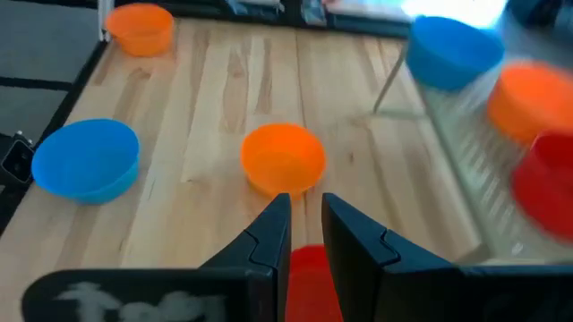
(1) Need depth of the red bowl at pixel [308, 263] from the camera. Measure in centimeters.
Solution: 34.6
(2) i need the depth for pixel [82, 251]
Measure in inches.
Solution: 13.3
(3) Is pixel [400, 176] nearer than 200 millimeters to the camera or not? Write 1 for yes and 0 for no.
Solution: 0
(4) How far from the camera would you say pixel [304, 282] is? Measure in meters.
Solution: 0.347
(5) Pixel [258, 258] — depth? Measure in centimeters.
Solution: 6.1
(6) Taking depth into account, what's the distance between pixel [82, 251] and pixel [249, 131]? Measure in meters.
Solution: 0.276
